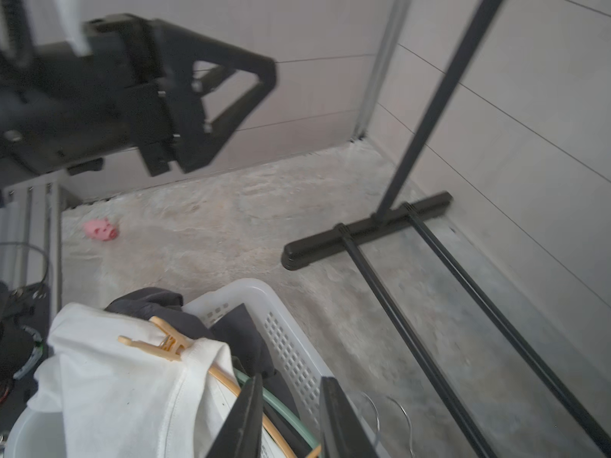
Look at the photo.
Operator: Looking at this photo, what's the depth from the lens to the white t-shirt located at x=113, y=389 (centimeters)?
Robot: 20.1 cm or so.
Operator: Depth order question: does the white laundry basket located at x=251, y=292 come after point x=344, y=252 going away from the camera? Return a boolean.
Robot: False
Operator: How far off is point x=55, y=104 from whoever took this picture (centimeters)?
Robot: 12.6 cm or so.
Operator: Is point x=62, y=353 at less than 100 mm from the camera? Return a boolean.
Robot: False
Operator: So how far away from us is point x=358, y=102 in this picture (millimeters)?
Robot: It's about 697 mm away.
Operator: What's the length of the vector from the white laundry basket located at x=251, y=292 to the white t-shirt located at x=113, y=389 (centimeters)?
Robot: Straight line: 15.2 cm.
